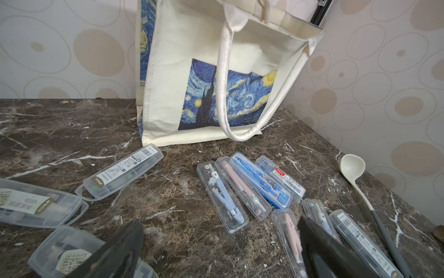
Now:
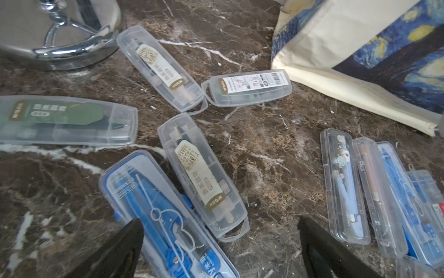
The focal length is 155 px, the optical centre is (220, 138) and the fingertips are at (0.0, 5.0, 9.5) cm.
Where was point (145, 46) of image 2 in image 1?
out of view
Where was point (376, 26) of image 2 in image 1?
[178, 106]
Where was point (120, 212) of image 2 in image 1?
out of view
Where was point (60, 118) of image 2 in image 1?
out of view
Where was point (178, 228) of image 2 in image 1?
out of view
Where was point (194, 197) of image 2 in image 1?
out of view
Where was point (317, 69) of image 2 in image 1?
[172, 133]
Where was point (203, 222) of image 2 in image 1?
out of view
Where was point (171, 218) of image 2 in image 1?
out of view
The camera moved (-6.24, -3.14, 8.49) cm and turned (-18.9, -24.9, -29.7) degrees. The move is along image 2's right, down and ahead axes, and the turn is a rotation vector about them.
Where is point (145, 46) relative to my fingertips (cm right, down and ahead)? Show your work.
Match in image 1: out of view, so can't triangulate
Depth ≈ 19.8 cm
Right of the camera ≈ -9.5 cm
Down from the camera ≈ -11.0 cm
From the fingertips = (right, down, depth) - fingertips = (-9.5, -11.0, 19.8) - (0.0, 5.0, 9.5) = (-9.5, -16.0, 10.3) cm
Would the fingertips close on that exact spot? no
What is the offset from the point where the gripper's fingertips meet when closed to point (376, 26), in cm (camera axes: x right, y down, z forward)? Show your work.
Match in image 1: (178, 106)
Lens distortion: small
Without the rotation = (178, 106) rotated by (18.9, 24.9, 29.7) degrees = (283, 46)
Disparity in x = 283 - 376 = -93 px
Pixels from centre = 283 - 220 = 63 px
Depth = (focal length * move right - pixels from centre * move ahead) / disparity = (155 * (-6.24) - 63 * 8.49) / (-93) = (-967.2 - 534.87) / (-93) = -1502.07 / (-93) = 16.2 cm
Right of the camera ≈ 16.4 cm
Down from the camera ≈ -11.1 cm
From the fingertips = (right, down, depth) - fingertips = (16.4, -11.1, 16.2) - (0.0, 5.0, 9.5) = (16.4, -16.1, 6.7) cm
Would the fingertips close on that exact spot? no
